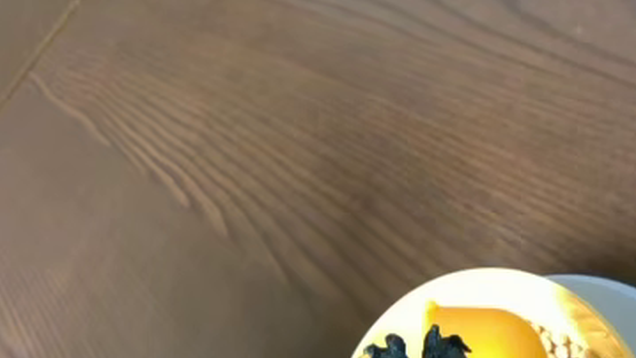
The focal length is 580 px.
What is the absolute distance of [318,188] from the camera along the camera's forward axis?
1.306ft

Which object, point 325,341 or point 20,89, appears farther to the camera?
point 20,89

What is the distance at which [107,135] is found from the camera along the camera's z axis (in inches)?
23.52

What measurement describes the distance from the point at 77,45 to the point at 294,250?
0.50m

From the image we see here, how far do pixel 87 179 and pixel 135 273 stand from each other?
15.1cm

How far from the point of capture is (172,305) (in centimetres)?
43.2

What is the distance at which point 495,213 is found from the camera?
1.014 ft

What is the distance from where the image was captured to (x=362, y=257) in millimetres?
351

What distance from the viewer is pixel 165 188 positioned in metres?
0.50

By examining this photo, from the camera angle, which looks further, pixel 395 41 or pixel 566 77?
pixel 395 41

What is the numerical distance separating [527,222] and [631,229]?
5.4 centimetres

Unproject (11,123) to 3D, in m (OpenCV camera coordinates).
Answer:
(-0.361, -0.066, 0.745)

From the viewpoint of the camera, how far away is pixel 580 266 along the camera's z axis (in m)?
0.27

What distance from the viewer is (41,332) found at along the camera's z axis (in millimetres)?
513

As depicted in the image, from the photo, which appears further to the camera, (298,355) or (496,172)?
(298,355)

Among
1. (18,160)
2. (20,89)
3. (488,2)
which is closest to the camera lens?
(488,2)

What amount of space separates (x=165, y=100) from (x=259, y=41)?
0.11 m

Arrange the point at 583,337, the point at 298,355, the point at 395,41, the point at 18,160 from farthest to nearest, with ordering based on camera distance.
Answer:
the point at 18,160 → the point at 395,41 → the point at 298,355 → the point at 583,337

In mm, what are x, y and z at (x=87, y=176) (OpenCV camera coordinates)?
(-216, -2, 584)

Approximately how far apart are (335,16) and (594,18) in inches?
8.42

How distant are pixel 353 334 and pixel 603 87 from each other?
0.20m

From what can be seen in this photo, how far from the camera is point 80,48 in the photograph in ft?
2.40

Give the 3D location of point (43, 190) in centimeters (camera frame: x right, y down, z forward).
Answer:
(-27.2, 1.2, 62.1)
